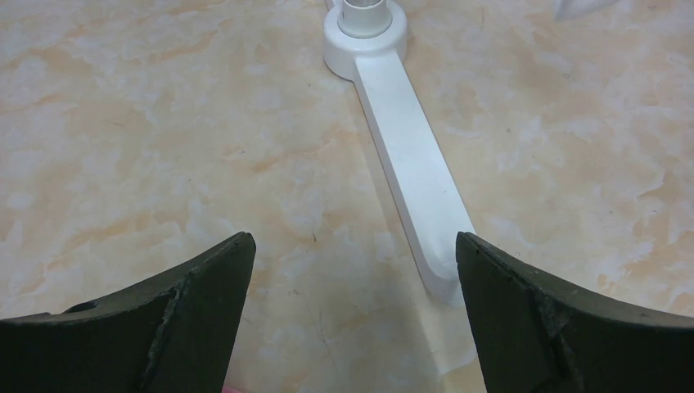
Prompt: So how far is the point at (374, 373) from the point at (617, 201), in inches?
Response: 6.4

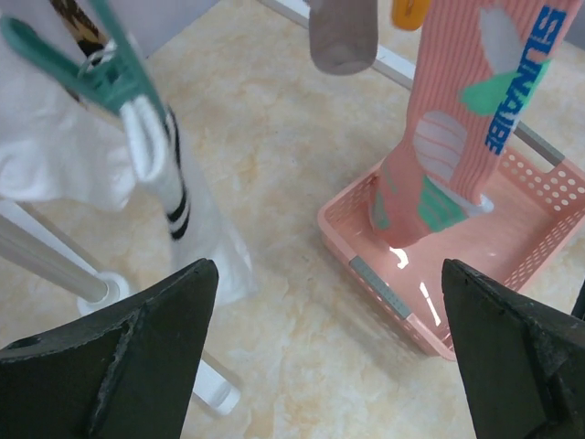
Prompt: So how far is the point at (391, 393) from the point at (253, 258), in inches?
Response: 8.8

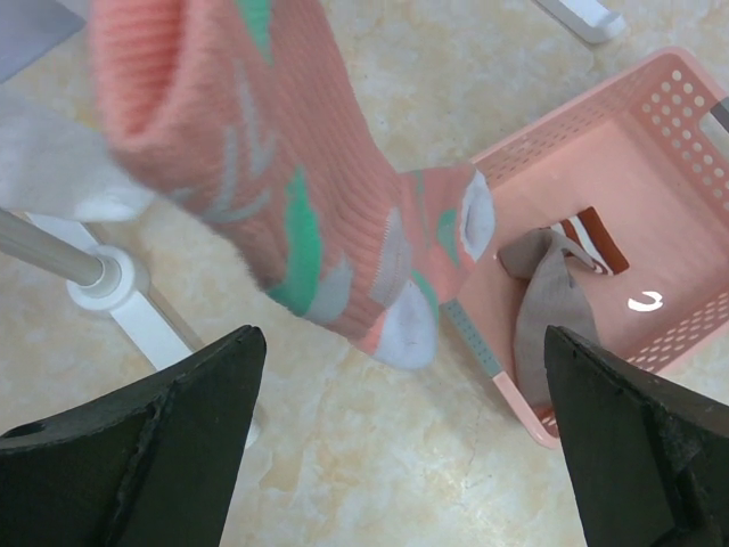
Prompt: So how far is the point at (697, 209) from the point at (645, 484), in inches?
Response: 18.0

